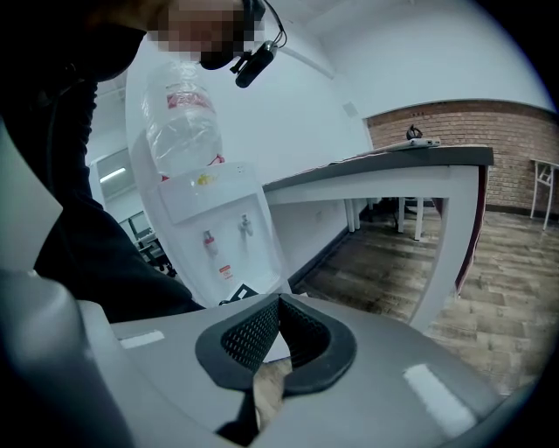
Operator: I'd like the distance from the camera to the dispenser at (224, 231). Reply in plain English.
Robot: The camera sees the dispenser at (224, 231) at a depth of 35.0 cm.
Operator: I'd like the distance from the camera to the spot at (330, 116). Reply in plain English.
Robot: The camera sees the spot at (330, 116) at a depth of 109.2 cm.
Operator: I'd like the distance from the camera to the spot at (252, 236). Reply in plain English.
Robot: The camera sees the spot at (252, 236) at a depth of 40.6 cm.
Operator: I'd like the distance from the camera to the spot at (203, 304). Reply in plain English.
Robot: The camera sees the spot at (203, 304) at a depth of 30.4 cm.
Operator: I'd like the distance from the camera to the spot at (256, 145). Reply in plain English.
Robot: The camera sees the spot at (256, 145) at a depth of 66.5 cm.
Operator: I'd like the distance from the camera to the spot at (251, 255). Reply in plain English.
Robot: The camera sees the spot at (251, 255) at a depth of 41.4 cm.
Operator: closer one? the spot at (354, 233) / the spot at (159, 199)
Reply in plain English.
Robot: In this photo, of the spot at (354, 233) and the spot at (159, 199), the one closer to the camera is the spot at (159, 199).
